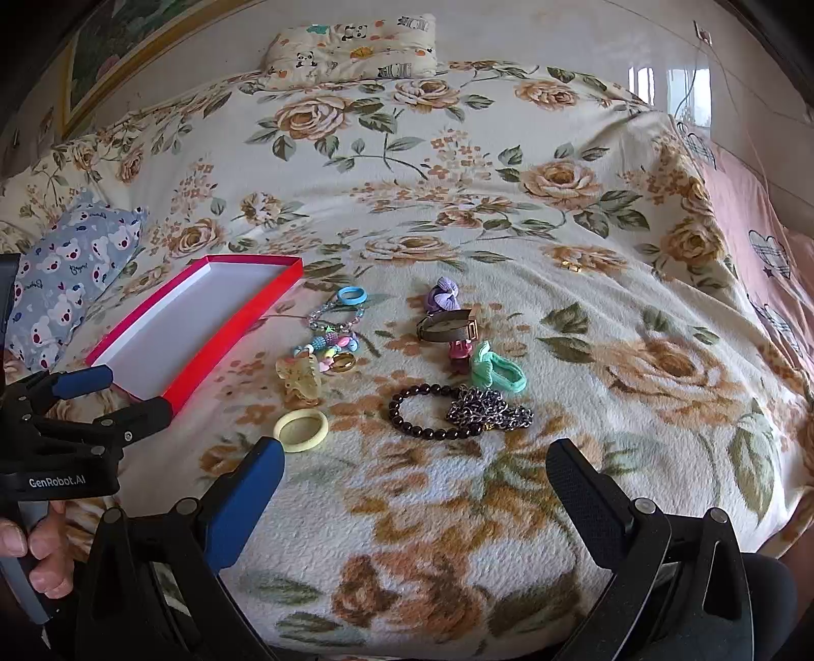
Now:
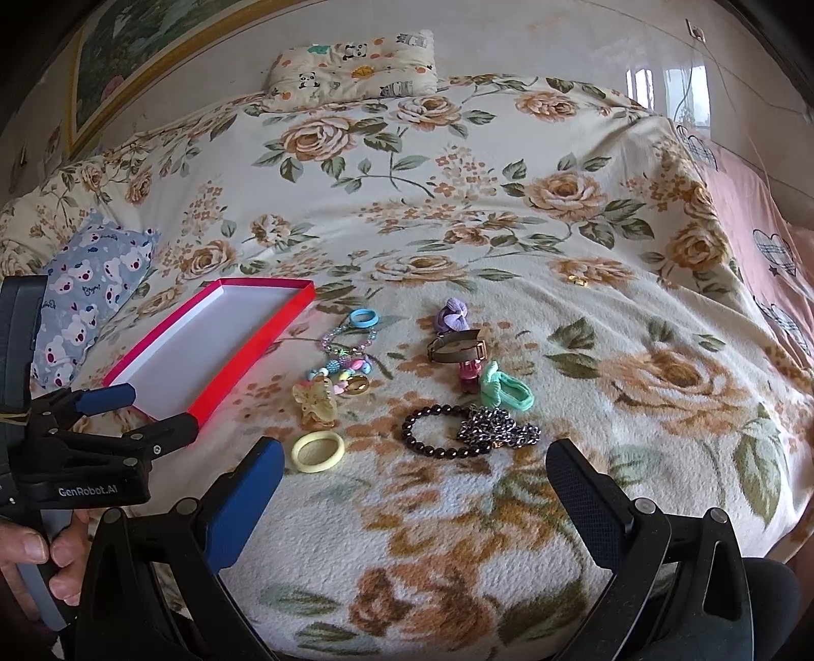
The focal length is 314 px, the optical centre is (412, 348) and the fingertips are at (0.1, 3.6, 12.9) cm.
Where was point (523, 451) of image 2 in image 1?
[515, 435]
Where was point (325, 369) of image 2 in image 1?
[310, 346]
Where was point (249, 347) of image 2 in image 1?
[232, 324]
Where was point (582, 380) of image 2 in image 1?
[576, 364]
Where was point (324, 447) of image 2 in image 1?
[307, 426]
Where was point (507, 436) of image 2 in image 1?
[499, 418]
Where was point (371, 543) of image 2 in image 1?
[354, 529]
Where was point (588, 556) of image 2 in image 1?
[583, 547]
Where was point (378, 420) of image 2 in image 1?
[364, 399]
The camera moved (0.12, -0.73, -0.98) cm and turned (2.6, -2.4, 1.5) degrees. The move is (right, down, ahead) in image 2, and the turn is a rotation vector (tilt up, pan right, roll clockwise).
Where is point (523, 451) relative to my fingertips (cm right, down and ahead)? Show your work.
Same point in image 1: (515, 435)
Lens distortion: too large to triangulate
Depth by eye ~ 19.3 cm
Right of the camera ~ 7.4 cm
Down from the camera ~ 6.9 cm
Offset = (right, down, depth) - fingertips = (7.4, 6.9, 19.3) - (0.1, 3.6, 12.9) = (7.3, 3.3, 6.4) cm
Between the fingers? no
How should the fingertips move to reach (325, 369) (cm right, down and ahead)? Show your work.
Same point in image 1: (310, 346)
Lens distortion: small
Corrected for the turn = (310, 346) rotated by (-2.6, 2.4, -1.5) degrees = (324, 363)
Disparity in y = 363 - 369 = -6 px, too small to triangulate
Depth by eye ~ 29.3 cm
Right of the camera ~ -8.4 cm
Down from the camera ~ 2.0 cm
Offset = (right, down, depth) - fingertips = (-8.4, 2.0, 29.3) - (0.1, 3.6, 12.9) = (-8.5, -1.6, 16.4) cm
Between the fingers? no
